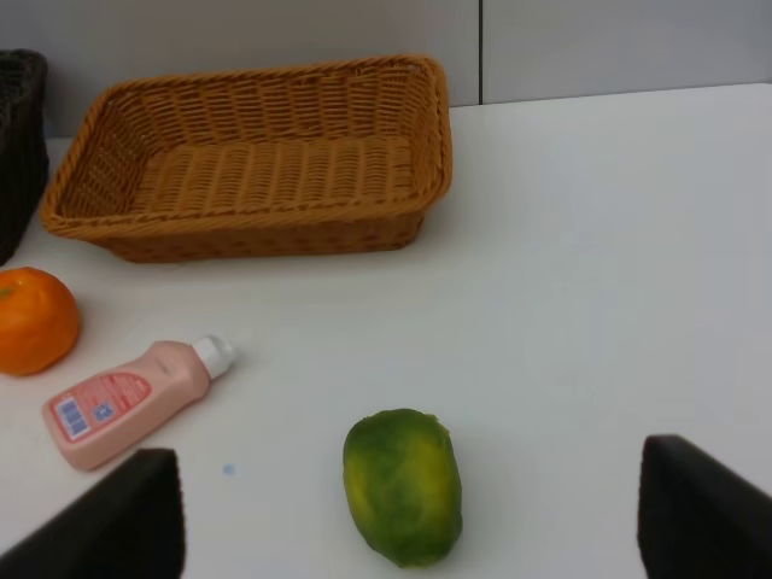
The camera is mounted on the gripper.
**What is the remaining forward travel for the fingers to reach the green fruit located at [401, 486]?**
19.4 centimeters

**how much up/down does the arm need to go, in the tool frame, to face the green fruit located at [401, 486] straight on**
14.9 centimeters down

